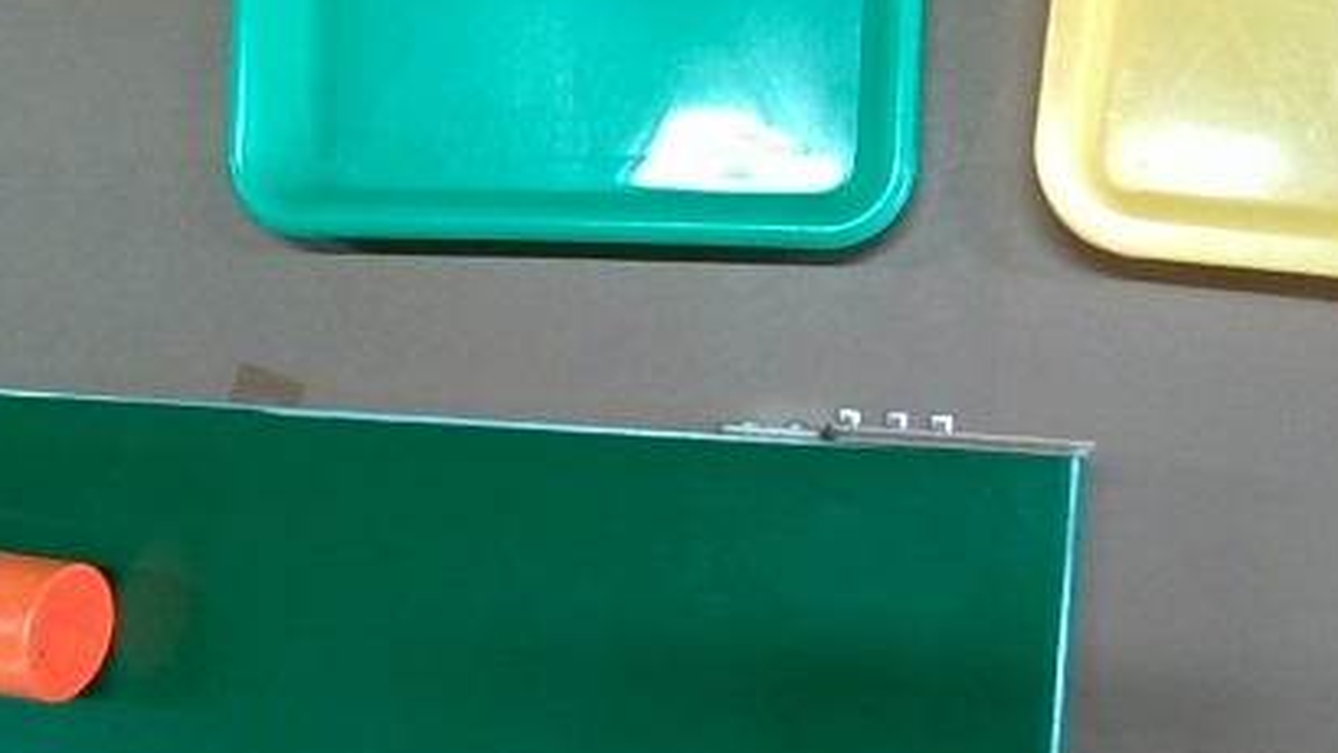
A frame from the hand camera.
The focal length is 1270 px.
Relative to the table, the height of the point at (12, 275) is 0 mm.
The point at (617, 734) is 70 mm above the table.
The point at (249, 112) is 22 mm above the table.
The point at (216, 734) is 70 mm above the table.
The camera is 461 mm above the table.
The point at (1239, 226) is 20 mm above the table.
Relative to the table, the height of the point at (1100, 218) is 26 mm.
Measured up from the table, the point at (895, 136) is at 23 mm.
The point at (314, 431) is 70 mm above the table.
